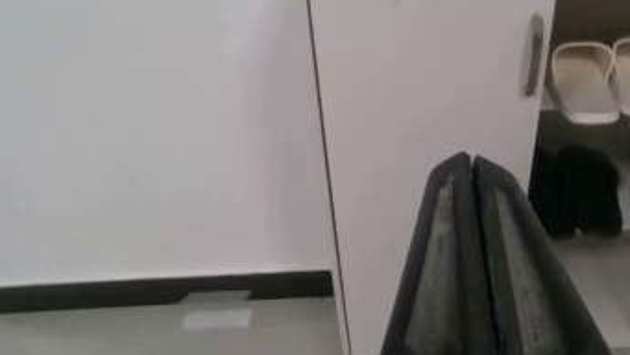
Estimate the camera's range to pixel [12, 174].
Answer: It's 98.9 cm away.
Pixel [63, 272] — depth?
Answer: Its depth is about 111.6 cm.
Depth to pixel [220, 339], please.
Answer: 106.5 cm or so.
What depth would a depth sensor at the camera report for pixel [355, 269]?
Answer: I'd say 75.0 cm.
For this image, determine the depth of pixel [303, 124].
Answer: 89.5 cm, roughly.
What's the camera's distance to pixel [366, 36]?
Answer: That's 55.8 cm.
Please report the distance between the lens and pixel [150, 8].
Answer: About 80.8 cm from the camera.
